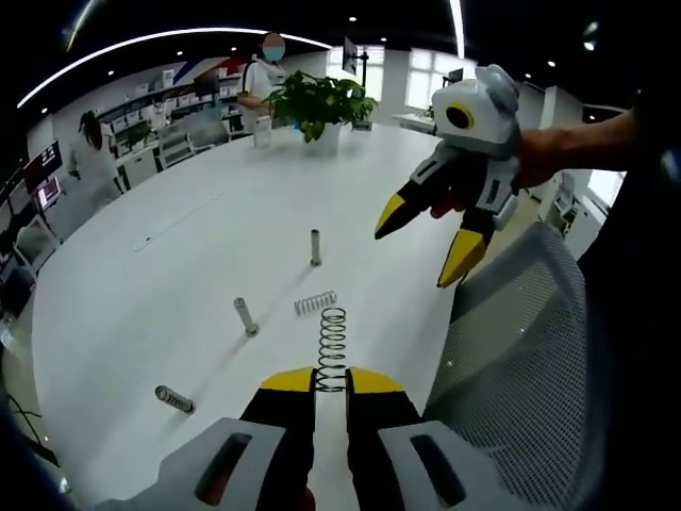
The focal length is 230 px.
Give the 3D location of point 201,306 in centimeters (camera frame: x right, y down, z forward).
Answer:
(-18.5, 5.6, 27.1)

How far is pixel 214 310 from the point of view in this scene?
26.9cm

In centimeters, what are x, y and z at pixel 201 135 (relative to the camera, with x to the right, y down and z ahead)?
(-127.9, -124.1, 162.3)

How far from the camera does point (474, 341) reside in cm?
25.9

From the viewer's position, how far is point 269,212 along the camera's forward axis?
0.449m

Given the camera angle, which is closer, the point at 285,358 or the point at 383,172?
the point at 285,358

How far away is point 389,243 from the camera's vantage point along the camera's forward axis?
0.385 meters

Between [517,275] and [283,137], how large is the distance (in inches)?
46.49

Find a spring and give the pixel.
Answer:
[332,340]

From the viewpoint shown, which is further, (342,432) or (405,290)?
(405,290)

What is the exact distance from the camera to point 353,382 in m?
0.089

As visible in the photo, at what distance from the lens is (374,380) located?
0.089 meters

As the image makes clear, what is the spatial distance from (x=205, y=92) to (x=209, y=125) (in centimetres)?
194.6

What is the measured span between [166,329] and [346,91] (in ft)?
2.585

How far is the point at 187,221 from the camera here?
425mm

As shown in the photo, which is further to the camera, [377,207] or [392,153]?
[392,153]

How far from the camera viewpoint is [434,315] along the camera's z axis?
0.276 meters

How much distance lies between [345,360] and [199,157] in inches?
44.07
